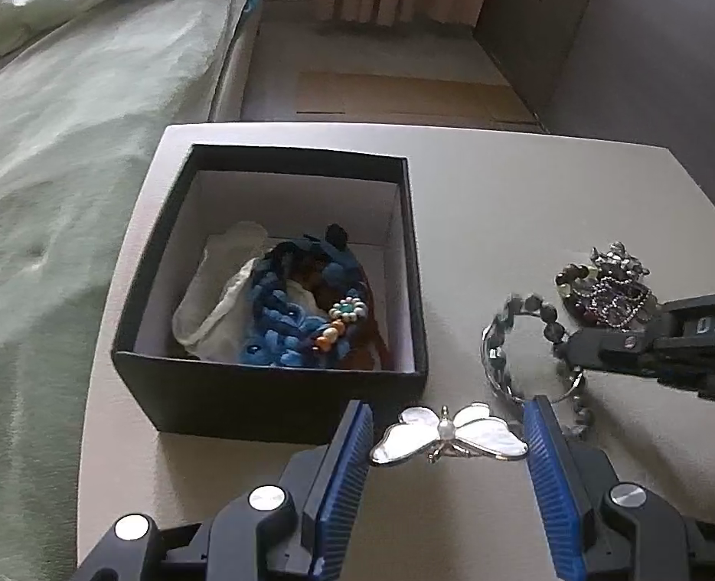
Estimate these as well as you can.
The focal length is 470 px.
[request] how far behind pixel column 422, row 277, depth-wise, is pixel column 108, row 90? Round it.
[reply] 11 cm more distance.
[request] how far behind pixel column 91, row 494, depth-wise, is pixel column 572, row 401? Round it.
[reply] 4 cm more distance.
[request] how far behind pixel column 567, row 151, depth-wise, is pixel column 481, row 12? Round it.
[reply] 120 cm more distance.
